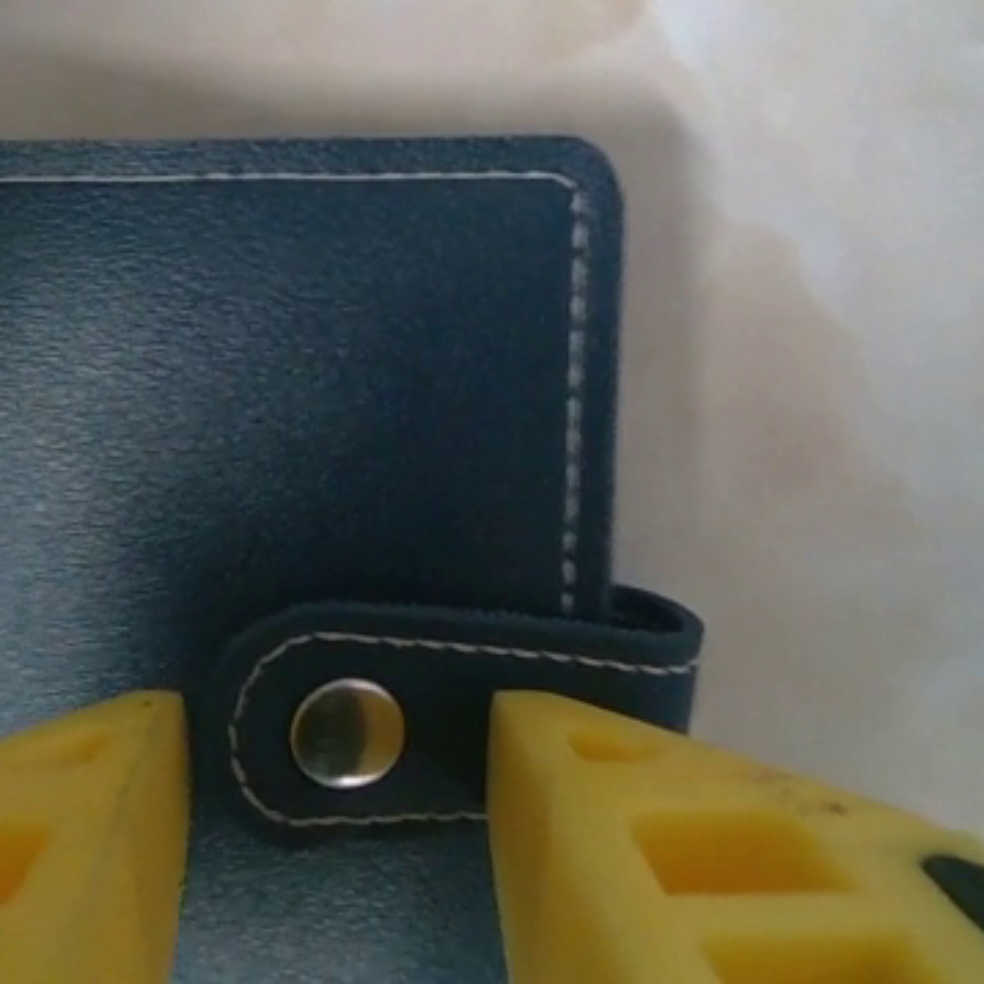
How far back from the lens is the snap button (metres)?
around 0.093 m
